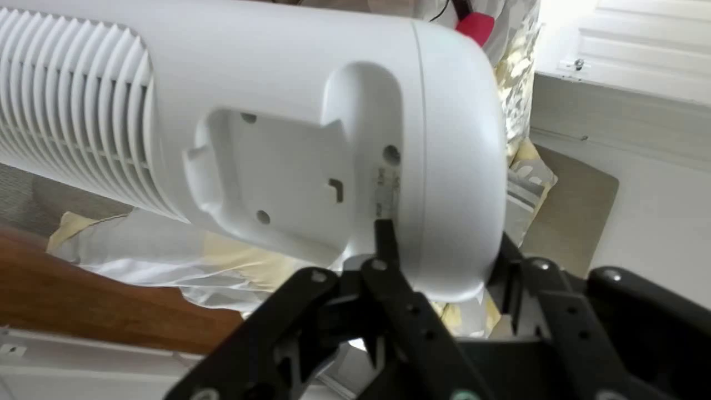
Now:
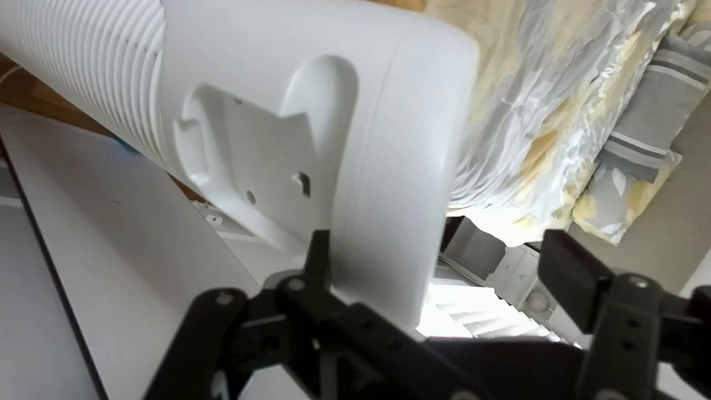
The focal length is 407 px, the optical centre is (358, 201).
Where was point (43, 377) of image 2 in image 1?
out of view
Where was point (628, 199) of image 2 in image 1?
[485, 308]
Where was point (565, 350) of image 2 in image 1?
on the gripper
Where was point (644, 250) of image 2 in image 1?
hidden
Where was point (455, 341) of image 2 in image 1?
on the gripper
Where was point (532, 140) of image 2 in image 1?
hidden
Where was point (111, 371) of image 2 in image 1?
out of view
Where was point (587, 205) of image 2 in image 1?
[452, 315]
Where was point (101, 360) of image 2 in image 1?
out of view
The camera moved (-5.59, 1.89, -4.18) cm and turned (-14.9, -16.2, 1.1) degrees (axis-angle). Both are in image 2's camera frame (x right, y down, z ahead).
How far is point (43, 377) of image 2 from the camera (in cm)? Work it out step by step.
Match in image 1: out of view, so can't triangulate
Estimated depth ~ 47.0 cm
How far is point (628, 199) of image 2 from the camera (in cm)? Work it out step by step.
Match in image 1: (485, 308)
Lens distortion: small
Corrected for the turn = (485, 308) rotated by (14.9, 16.2, -1.1) degrees = (622, 202)
Parallax in x = 622 - 628 = -6 px, too small to triangulate
Estimated depth ~ 215.0 cm
